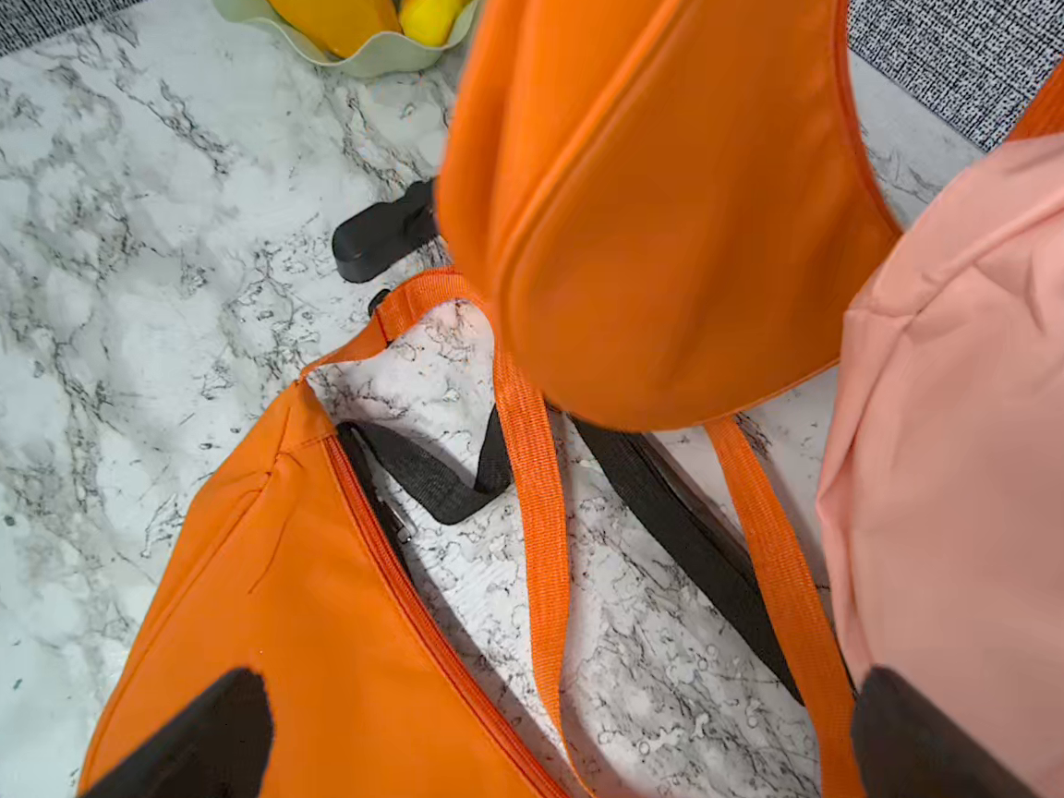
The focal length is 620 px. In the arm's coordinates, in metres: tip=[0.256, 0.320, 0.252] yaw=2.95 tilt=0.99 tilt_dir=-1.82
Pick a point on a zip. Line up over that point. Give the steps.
Zip: at (433, 644)
Spot straight below the gripper: (524, 734)
Gap right in the picture ~ -0.045 m
Gap up in the picture ~ 0.034 m
Picture right, in the arm's axes = (cos(yaw), sin(yaw)) = (cos(2.95), sin(2.95)) = (-0.982, 0.190)
Picture up, in the arm's axes = (-sin(yaw), cos(yaw)) = (-0.190, -0.982)
Move = gap right * picture right + gap up * picture up = -0.045 * (-0.982, 0.190) + 0.034 * (-0.190, -0.982) = (0.038, -0.042) m
Goal = tip + move = (0.256, 0.320) + (0.038, -0.042) = (0.294, 0.278) m
Length of the move = sqrt(0.038**2 + (-0.042)**2) = 0.057 m
Lined up to begin with (within 0.02 m)? 0.057 >= 0.02, so no
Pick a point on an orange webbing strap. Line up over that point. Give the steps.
Orange webbing strap: at (535, 491)
Spot straight below the gripper: (524, 734)
Gap right in the picture ~ 0.000 m
Gap up in the picture ~ 0.108 m
Picture right, in the arm's axes = (cos(yaw), sin(yaw)) = (cos(2.95), sin(2.95)) = (-0.982, 0.190)
Picture up, in the arm's axes = (-sin(yaw), cos(yaw)) = (-0.190, -0.982)
Move = gap right * picture right + gap up * picture up = 0.000 * (-0.982, 0.190) + 0.108 * (-0.190, -0.982) = (-0.021, -0.106) m
Goal = tip + move = (0.256, 0.320) + (-0.021, -0.106) = (0.235, 0.214) m
Length of the move = sqrt((-0.021)**2 + (-0.106)**2) = 0.108 m
Lined up to begin with (within 0.02 m)? 0.108 >= 0.02, so no
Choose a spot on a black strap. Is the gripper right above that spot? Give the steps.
Black strap: at (442, 482)
Spot straight below the gripper: (524, 734)
Gap right in the picture ~ -0.050 m
Gap up in the picture ~ 0.111 m
Picture right, in the arm's axes = (cos(yaw), sin(yaw)) = (cos(2.95), sin(2.95)) = (-0.982, 0.190)
Picture up, in the arm's axes = (-sin(yaw), cos(yaw)) = (-0.190, -0.982)
Move = gap right * picture right + gap up * picture up = -0.050 * (-0.982, 0.190) + 0.111 * (-0.190, -0.982) = (0.028, -0.119) m
Goal = tip + move = (0.256, 0.320) + (0.028, -0.119) = (0.284, 0.201) m
Length of the move = sqrt(0.028**2 + (-0.119)**2) = 0.122 m
Lined up (within 0.02 m)? 0.122 >= 0.02, so no
